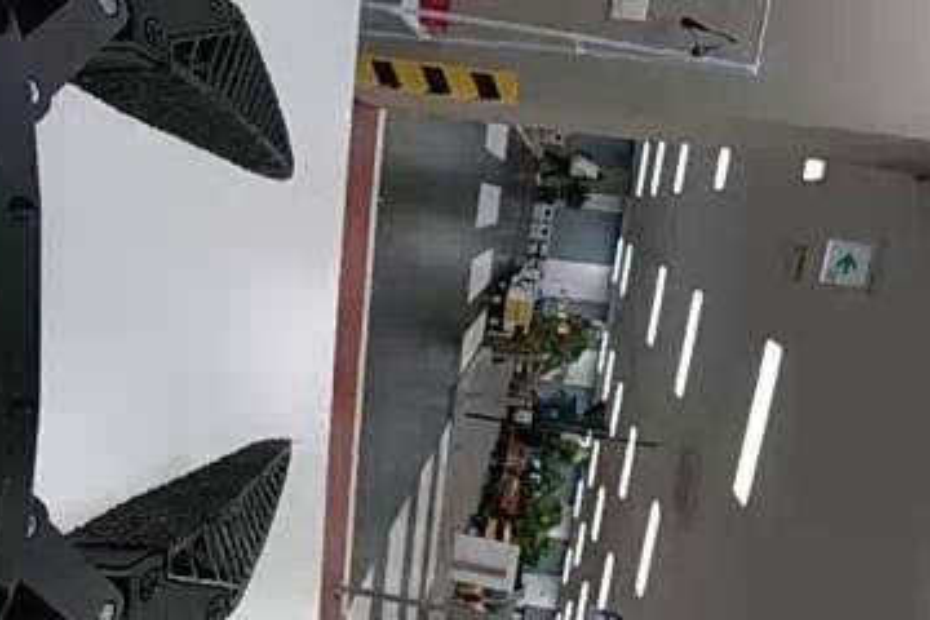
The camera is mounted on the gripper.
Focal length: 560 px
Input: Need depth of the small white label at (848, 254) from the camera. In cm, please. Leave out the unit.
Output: 290.6
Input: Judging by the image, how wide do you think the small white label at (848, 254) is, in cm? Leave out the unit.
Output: 23.6
